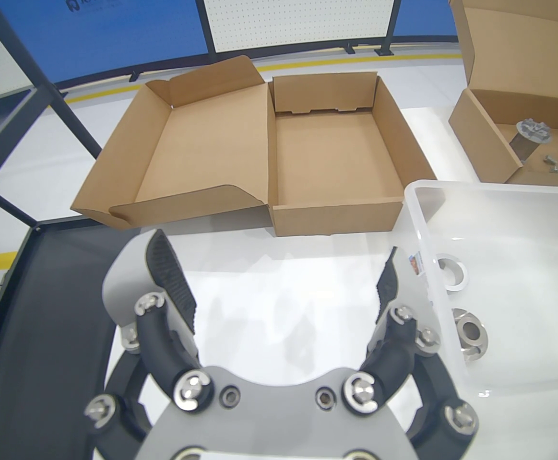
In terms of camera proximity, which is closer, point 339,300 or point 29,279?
point 339,300

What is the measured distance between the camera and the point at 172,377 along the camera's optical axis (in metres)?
0.065

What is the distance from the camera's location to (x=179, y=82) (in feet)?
1.378

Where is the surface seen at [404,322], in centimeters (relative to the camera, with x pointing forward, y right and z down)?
(8.1, 4.5, 3.3)

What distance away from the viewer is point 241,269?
11.84 inches

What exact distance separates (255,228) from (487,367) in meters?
0.318

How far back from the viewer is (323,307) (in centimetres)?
27.3

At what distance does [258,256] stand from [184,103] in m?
0.355

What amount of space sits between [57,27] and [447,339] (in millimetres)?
2104

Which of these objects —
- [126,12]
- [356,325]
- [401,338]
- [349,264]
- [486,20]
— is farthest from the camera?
[126,12]

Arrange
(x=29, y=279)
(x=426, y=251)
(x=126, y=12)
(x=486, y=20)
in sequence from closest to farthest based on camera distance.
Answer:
(x=426, y=251)
(x=486, y=20)
(x=29, y=279)
(x=126, y=12)

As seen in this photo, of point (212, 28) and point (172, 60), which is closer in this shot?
point (212, 28)

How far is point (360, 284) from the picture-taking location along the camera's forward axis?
0.287 meters

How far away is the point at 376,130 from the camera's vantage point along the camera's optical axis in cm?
44.9

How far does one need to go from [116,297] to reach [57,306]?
0.613 m

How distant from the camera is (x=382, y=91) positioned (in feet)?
1.412

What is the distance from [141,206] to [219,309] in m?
0.153

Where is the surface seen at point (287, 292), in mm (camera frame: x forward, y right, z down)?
(283, 11, 78)

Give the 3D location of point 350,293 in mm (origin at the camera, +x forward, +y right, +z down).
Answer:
(281, 87, 78)

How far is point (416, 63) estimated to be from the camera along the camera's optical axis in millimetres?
1422

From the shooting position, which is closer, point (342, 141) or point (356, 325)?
point (356, 325)

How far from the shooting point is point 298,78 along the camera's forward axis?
438 millimetres

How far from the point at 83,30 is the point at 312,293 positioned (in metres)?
1.925
